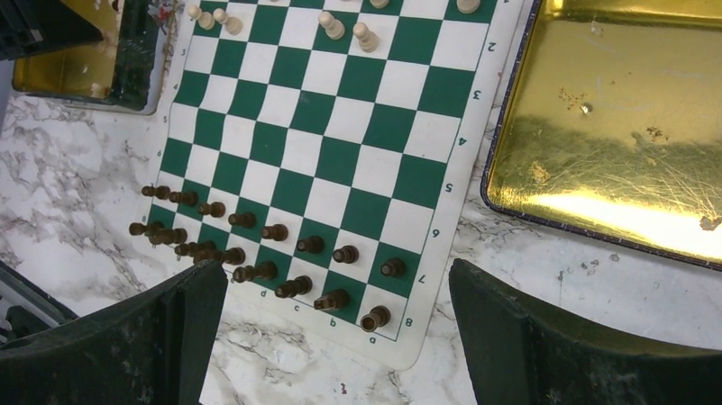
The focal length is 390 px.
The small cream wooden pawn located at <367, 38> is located 24 cm from the end effector's fingertips.
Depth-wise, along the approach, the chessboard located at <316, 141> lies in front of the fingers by 20 cm.
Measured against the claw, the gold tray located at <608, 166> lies right.
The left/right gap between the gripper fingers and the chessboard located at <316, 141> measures 2 cm left.
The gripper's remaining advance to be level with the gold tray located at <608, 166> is 11 cm.
